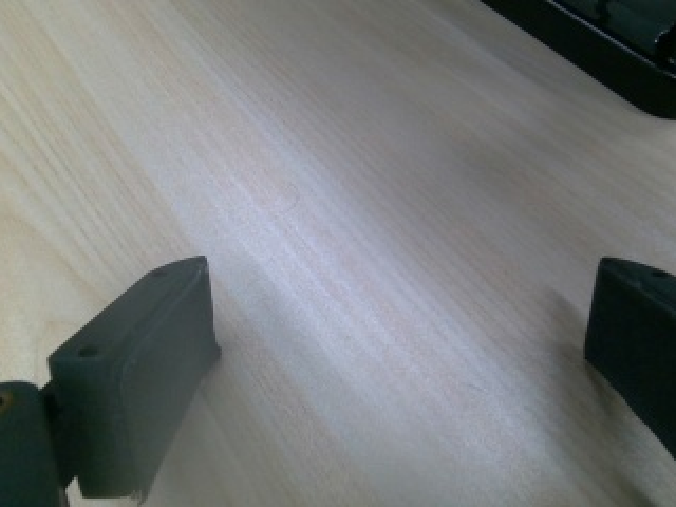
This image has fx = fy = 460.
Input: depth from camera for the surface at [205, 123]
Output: 13.6 centimeters.
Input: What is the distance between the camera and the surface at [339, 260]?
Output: 11.2 centimeters.
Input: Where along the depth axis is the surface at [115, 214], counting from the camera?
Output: 12.2 centimeters.
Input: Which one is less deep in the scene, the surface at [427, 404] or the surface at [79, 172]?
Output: The surface at [427, 404].
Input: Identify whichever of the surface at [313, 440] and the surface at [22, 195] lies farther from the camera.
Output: The surface at [22, 195].
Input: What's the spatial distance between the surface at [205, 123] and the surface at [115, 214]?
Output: 3.7 centimeters.
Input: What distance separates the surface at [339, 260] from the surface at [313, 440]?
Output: 4.1 centimeters.
